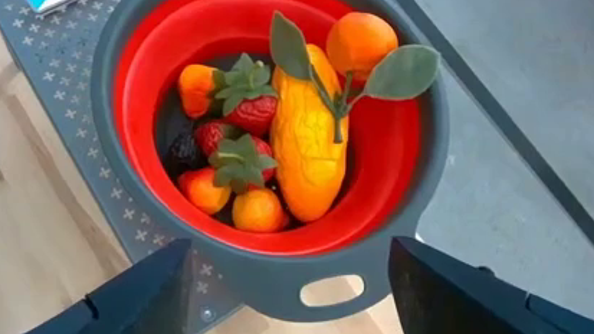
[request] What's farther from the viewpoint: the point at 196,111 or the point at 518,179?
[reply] the point at 518,179
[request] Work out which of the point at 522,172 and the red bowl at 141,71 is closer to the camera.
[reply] the red bowl at 141,71
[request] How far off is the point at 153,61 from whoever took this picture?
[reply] 11.1 inches
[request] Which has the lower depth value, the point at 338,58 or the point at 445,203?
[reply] the point at 338,58
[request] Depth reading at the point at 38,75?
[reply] 12.1 inches
